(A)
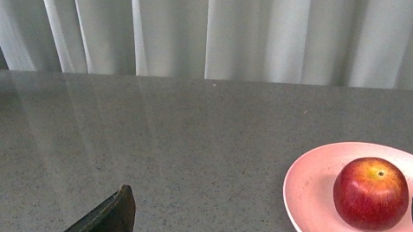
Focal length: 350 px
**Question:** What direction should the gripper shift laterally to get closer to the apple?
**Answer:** right

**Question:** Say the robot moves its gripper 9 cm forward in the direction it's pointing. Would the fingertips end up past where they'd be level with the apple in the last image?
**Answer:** no

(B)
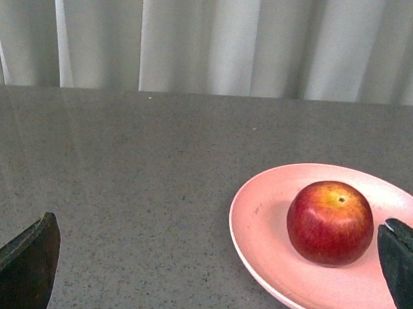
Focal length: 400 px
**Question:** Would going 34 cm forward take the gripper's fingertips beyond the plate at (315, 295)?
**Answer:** yes

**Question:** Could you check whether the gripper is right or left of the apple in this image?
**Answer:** left

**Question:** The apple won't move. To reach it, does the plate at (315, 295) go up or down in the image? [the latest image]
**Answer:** up

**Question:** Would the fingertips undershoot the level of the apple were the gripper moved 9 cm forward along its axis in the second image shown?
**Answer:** yes

